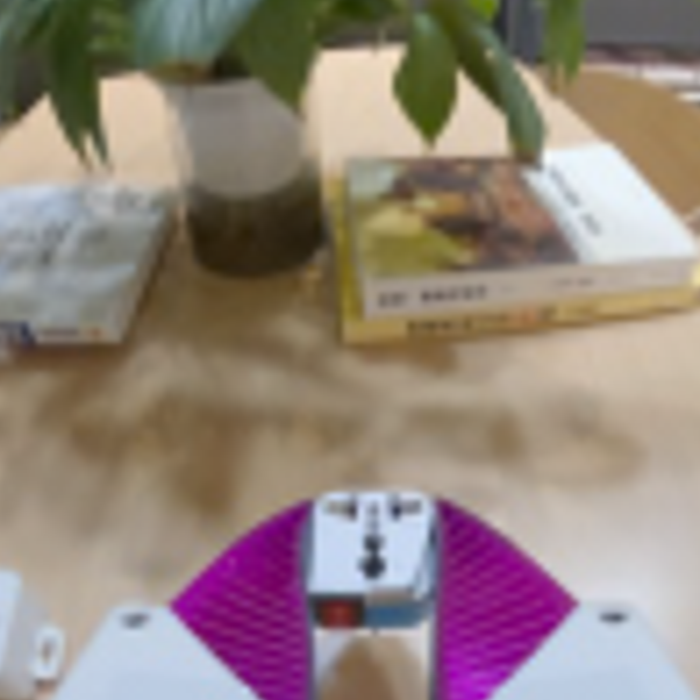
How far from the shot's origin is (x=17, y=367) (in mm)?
344

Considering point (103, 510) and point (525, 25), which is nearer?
point (103, 510)

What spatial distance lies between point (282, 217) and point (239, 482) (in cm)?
17.4

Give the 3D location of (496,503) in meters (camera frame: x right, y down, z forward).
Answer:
(0.063, 0.068, 0.263)

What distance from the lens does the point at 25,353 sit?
0.35 m

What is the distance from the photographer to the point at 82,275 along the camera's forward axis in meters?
0.36

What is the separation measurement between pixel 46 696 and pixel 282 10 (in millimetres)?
289

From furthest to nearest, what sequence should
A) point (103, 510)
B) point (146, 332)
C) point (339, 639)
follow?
point (146, 332) > point (103, 510) > point (339, 639)

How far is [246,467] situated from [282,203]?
0.17m

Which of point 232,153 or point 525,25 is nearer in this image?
point 232,153

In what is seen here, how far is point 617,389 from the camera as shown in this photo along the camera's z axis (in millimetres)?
304

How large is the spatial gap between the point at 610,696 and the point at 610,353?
0.888 feet

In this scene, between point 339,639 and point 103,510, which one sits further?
point 103,510

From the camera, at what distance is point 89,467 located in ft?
0.94

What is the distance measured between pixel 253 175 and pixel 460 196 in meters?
0.13

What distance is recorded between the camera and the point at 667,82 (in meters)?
1.56

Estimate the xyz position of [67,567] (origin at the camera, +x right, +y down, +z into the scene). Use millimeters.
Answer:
(-124, 100, 245)

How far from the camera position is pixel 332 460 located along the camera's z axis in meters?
0.29

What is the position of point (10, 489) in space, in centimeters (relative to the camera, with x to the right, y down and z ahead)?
(-16.9, 7.5, 27.6)

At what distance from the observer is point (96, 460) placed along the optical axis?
0.957ft

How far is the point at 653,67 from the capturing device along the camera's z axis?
5.187ft

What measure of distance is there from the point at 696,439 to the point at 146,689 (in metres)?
0.28

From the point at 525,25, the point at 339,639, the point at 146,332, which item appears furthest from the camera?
the point at 525,25
